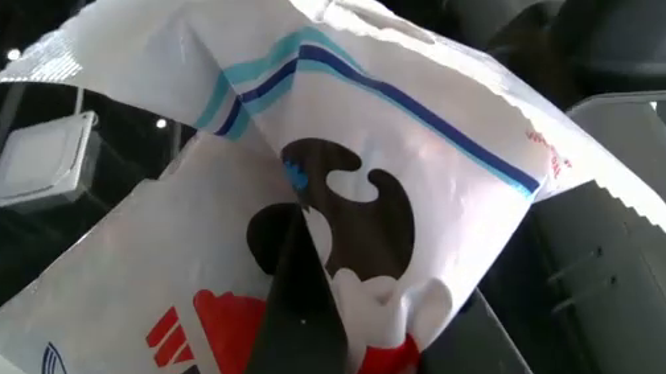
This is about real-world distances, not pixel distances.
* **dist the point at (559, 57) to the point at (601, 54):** 15 millimetres
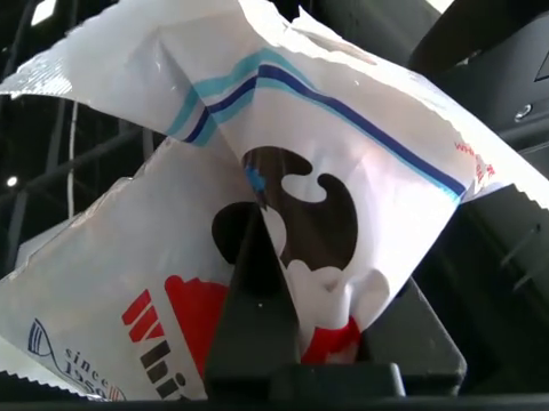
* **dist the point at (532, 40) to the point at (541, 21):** 7 millimetres
